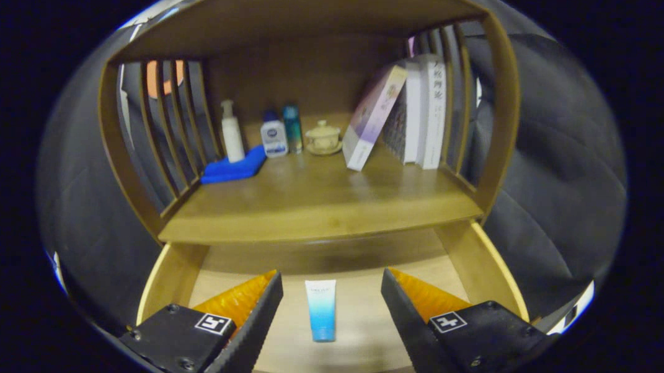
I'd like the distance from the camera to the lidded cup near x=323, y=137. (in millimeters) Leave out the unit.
454
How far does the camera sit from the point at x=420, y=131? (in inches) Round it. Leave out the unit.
14
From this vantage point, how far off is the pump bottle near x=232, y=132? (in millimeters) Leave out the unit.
472
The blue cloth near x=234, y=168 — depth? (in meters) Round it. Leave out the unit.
0.42
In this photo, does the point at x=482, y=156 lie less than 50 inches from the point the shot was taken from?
Yes.
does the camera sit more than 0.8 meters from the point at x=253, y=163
No.
